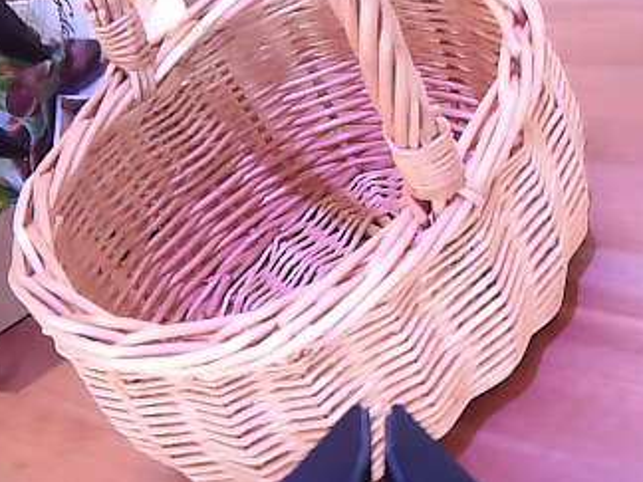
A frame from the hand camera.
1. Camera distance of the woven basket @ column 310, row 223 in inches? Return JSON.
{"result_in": 17}
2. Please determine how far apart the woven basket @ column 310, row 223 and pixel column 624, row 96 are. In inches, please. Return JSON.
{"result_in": 6}
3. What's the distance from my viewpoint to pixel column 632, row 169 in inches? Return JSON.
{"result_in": 16}
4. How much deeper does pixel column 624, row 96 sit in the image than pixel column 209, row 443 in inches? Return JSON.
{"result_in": 4}
